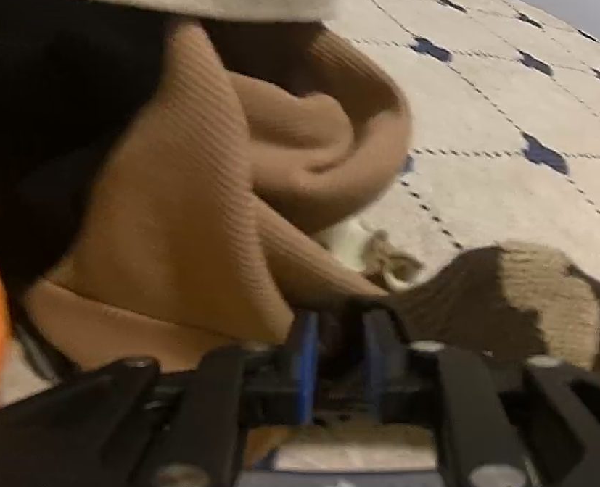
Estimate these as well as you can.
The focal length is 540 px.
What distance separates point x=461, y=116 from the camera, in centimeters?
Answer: Maybe 52.7 cm.
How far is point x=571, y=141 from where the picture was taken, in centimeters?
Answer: 56.1 cm or so.
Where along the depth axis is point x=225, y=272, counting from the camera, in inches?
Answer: 6.6 in, roughly.
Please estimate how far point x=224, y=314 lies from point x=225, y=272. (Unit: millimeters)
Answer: Best guess: 22 mm.
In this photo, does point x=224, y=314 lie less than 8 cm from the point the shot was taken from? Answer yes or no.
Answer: No.
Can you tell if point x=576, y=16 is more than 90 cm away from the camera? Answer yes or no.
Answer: Yes.
